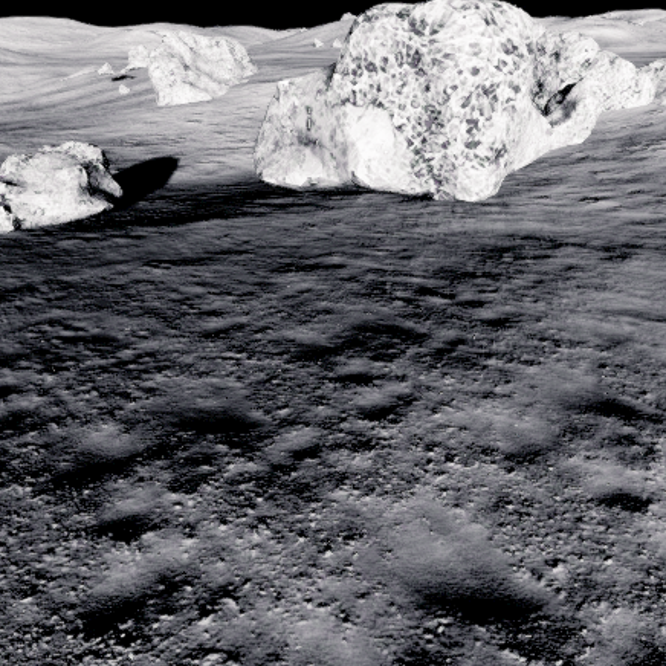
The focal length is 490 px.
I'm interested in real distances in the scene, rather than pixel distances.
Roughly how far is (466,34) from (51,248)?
15.7 metres

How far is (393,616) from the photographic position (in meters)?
4.66

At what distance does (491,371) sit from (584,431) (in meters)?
1.83

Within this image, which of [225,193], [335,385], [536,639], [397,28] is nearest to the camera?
[536,639]

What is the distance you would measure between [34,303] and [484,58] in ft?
52.6

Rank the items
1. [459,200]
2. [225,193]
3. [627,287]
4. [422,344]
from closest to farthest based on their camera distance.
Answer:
1. [422,344]
2. [627,287]
3. [459,200]
4. [225,193]

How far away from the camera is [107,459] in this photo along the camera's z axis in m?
6.58

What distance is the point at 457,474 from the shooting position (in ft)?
20.6

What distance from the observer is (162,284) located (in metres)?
12.4

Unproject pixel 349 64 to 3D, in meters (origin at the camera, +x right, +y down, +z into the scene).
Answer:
(0.65, -10.73, 19.13)

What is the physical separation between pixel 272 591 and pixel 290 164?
20.6 metres

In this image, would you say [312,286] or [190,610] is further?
[312,286]

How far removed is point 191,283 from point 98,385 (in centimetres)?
481

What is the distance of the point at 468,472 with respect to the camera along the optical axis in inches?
248

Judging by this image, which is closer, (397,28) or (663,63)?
(397,28)

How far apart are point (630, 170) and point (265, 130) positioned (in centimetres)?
1786

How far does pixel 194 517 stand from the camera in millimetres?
5711

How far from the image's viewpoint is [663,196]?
18.5 m

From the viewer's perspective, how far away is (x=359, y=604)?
4772 mm

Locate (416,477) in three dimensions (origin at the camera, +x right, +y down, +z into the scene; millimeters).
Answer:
(1060, 1816, 6239)

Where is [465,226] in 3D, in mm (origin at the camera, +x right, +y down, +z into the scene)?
(4607, -3719, 16776)

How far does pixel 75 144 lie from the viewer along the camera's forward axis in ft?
67.6

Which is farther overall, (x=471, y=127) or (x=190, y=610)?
(x=471, y=127)
